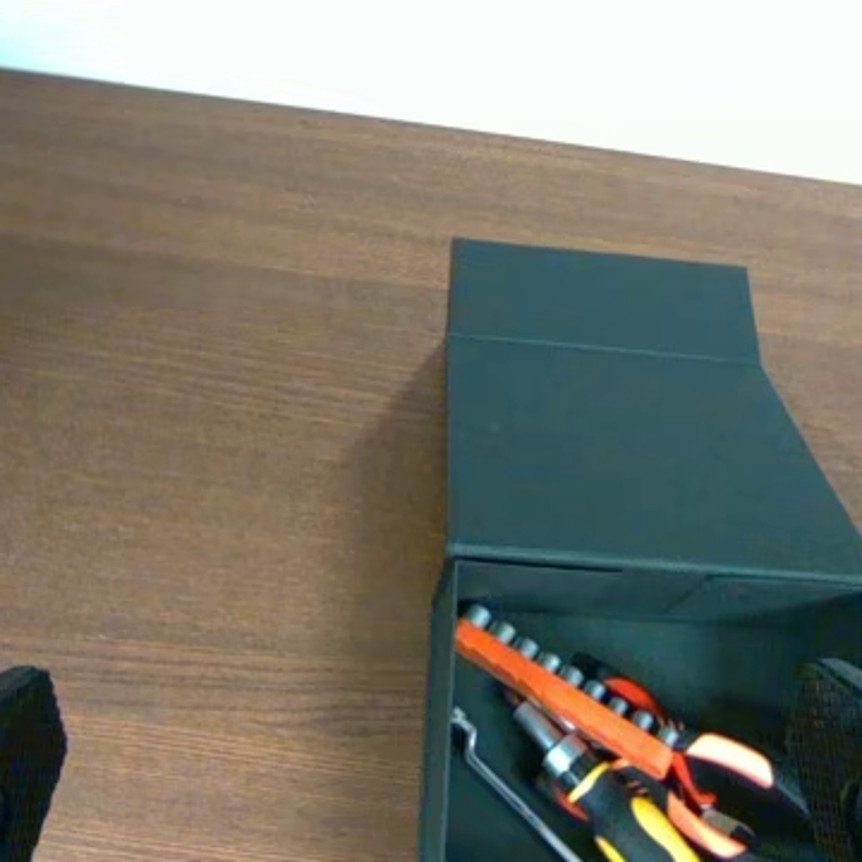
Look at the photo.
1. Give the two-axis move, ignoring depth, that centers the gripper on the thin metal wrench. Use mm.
35 mm right, 245 mm down
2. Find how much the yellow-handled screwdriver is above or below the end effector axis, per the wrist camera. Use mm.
229 mm down
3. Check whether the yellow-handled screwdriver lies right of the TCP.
yes
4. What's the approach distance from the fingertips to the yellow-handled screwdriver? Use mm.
156 mm
